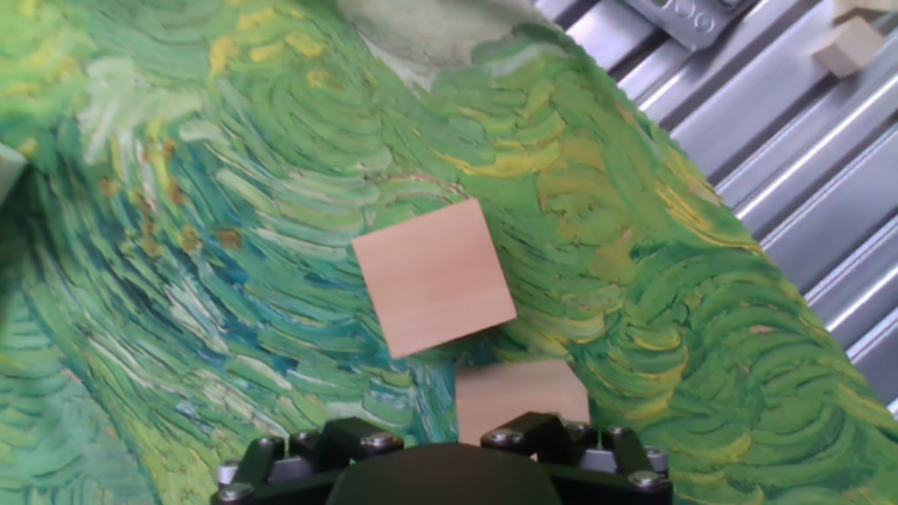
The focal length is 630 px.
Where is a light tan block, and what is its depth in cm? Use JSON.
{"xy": [428, 260], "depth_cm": 28.5}
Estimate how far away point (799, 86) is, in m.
0.347
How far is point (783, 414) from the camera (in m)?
0.349
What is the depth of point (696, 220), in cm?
34.5
